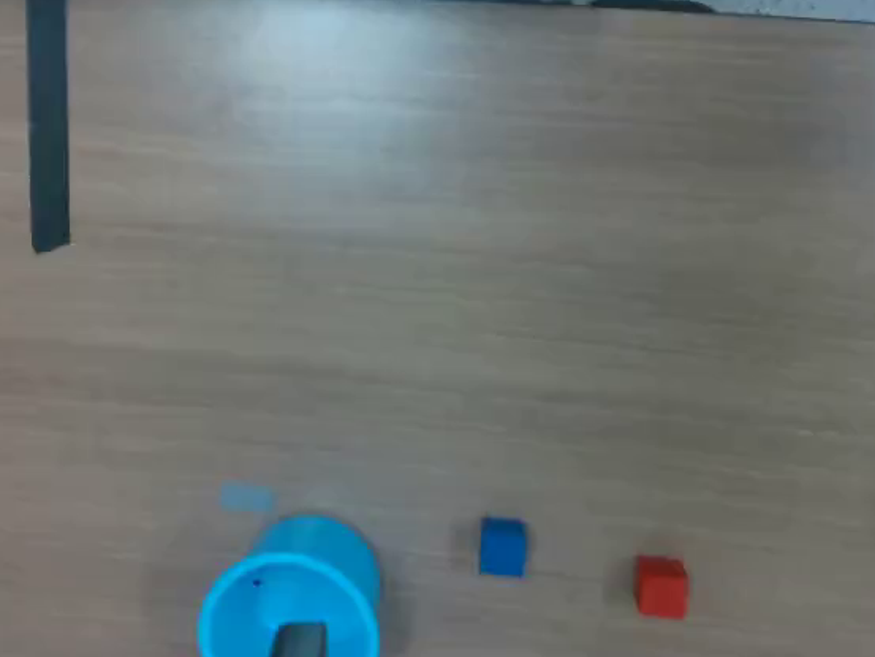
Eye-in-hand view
If the wrist camera rolled 180 degrees about its lens axis, on which side of the blue cup would the blue cube at pixel (x=505, y=539) appear, right or left?
Answer: left
If you traced a finger across the picture starting from its right side, would it hit the blue cup after the red cube at pixel (x=663, y=581)?
Answer: yes
After rotating the photo 90 degrees counterclockwise, is the blue cube at pixel (x=505, y=539) lower or higher than the red cube at pixel (x=663, y=581)?
Answer: lower
